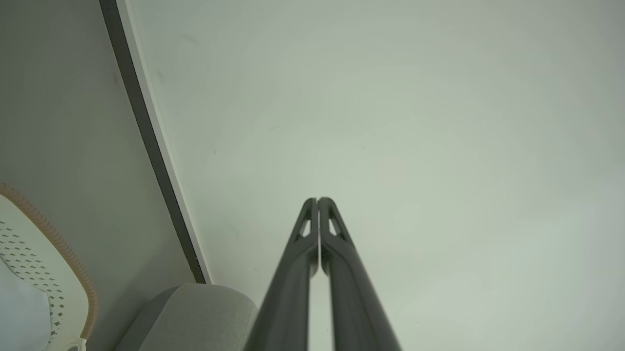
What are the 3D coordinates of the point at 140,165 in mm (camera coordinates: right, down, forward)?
(-471, -61, 629)

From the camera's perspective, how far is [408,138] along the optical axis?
61.8 centimetres

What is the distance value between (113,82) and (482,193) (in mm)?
1007

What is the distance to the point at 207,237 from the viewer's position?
813mm

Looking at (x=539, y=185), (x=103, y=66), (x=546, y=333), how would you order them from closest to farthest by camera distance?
(x=103, y=66) < (x=539, y=185) < (x=546, y=333)

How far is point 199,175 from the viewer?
693mm

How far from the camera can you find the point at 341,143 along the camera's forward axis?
2.073ft

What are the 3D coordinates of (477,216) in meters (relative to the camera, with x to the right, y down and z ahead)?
(0.503, 0.088, 0.719)

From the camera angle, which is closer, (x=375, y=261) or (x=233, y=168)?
(x=233, y=168)

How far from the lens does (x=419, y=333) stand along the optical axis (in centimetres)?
104.6

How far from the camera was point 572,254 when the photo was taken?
0.77 m

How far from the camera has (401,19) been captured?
0.49 metres

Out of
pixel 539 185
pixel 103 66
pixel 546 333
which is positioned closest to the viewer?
pixel 103 66

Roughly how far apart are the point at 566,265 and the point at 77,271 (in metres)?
1.34

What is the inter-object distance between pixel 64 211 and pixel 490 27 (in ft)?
3.11

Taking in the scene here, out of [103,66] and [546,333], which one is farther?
[546,333]

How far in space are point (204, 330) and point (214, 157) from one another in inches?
17.56

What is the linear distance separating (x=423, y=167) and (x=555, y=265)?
663 millimetres

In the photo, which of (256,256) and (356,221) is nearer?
(356,221)

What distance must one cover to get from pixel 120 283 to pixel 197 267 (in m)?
0.32

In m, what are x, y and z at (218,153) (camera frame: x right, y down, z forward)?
(-0.263, -0.096, 0.655)

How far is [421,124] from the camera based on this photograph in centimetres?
59.8

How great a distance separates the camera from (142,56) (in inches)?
20.95
